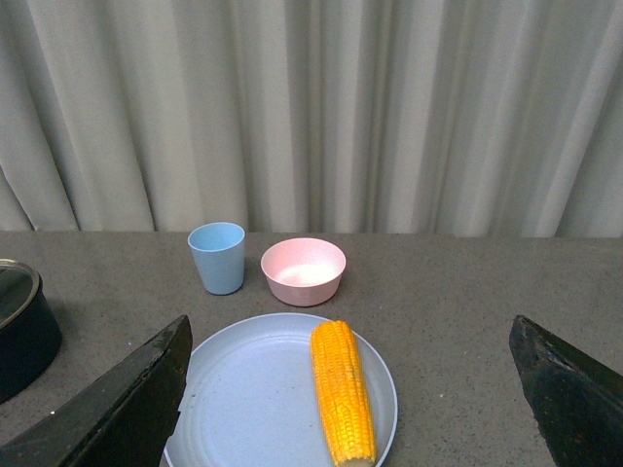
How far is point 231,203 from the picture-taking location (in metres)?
0.691

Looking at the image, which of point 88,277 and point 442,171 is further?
point 442,171

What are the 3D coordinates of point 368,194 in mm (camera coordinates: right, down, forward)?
(102, -80, 702)

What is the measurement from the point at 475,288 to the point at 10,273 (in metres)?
0.606

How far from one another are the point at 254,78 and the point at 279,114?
0.066 meters

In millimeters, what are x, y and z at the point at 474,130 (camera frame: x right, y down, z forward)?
(263, -175, 625)

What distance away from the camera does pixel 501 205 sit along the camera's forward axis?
69.5 cm

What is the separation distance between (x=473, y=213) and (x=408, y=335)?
1.003 feet

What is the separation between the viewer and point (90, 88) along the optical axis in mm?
572

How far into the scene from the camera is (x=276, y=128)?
2.039 ft

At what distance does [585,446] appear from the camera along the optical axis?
7.6 cm

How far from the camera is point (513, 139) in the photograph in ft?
2.050

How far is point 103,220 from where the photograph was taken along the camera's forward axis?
697mm

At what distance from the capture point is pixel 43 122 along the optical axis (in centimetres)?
63.2

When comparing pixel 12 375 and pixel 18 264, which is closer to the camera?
pixel 12 375

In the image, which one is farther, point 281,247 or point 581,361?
point 281,247

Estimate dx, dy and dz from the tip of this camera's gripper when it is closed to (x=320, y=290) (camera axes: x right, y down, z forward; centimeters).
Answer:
(0.4, 4.5, 40.6)

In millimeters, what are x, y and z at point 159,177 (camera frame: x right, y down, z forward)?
(-265, -106, 669)

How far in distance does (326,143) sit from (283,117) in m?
0.092

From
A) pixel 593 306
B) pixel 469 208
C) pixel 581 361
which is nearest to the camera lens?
pixel 581 361

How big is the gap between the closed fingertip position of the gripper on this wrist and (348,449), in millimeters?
258

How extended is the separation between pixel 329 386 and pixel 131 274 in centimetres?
38.6

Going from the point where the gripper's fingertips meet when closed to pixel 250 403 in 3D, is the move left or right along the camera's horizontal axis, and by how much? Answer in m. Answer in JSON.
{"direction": "left", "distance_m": 0.070}

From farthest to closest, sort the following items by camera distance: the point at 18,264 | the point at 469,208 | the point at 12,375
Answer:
the point at 469,208 > the point at 18,264 > the point at 12,375

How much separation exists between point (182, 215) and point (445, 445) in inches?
21.61

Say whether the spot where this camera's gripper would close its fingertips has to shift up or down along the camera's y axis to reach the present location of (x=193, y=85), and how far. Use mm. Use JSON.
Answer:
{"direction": "up", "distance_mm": 249}

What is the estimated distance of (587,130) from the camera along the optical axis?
58.6cm
